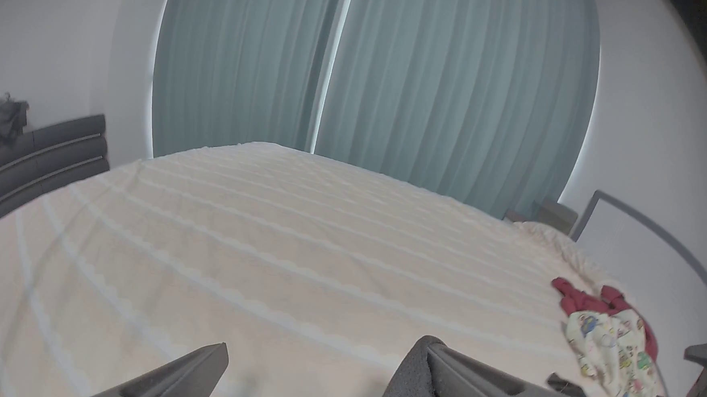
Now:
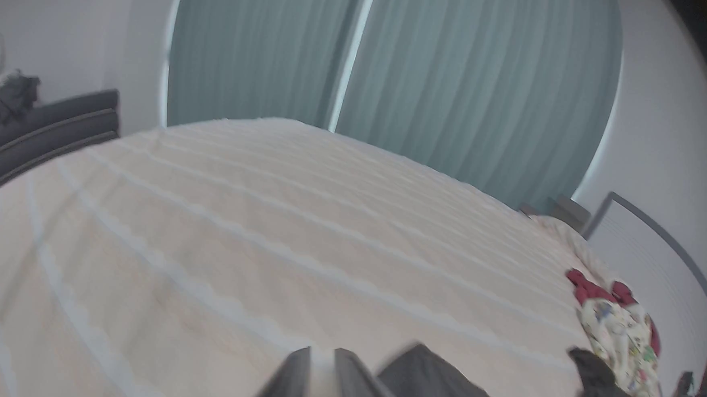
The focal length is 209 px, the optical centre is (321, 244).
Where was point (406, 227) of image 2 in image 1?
[368, 258]
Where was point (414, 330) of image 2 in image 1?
[357, 372]
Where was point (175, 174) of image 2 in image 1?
[146, 216]
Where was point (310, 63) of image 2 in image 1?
[289, 85]
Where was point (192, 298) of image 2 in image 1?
[152, 346]
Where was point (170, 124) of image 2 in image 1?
[154, 150]
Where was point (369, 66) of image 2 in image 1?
[346, 85]
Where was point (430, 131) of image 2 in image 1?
[409, 146]
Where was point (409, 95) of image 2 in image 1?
[386, 112]
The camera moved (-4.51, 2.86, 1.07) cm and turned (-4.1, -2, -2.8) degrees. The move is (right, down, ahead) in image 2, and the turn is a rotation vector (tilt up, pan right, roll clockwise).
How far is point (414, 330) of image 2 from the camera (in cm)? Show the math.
Same point in image 1: (357, 372)
Lens distortion: too large to triangulate
Estimated depth ≈ 15.4 cm
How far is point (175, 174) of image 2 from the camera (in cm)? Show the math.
Same point in image 1: (146, 216)
Lens distortion: too large to triangulate
Estimated depth ≈ 26.7 cm
